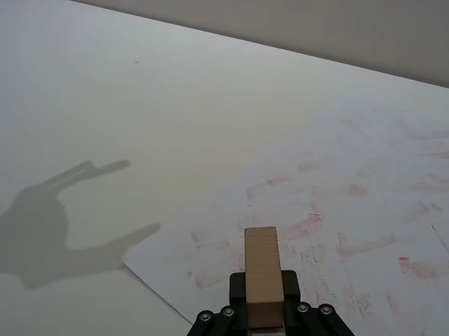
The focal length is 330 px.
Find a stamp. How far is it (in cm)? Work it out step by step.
Position in the image: (261, 265)
Opposite edges: (261, 227), (266, 327)
Span in pixels = sqrt((266 - 261)^2 + (327 - 227)^2) = 100 px
Real span ≈ 5.2 cm
Depth = focal length * real span / span in pixels = 330 * 5.2 / 100 = 17.2 cm
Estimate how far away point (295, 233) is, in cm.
22.2
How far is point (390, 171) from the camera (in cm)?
26.4
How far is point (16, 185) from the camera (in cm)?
26.1
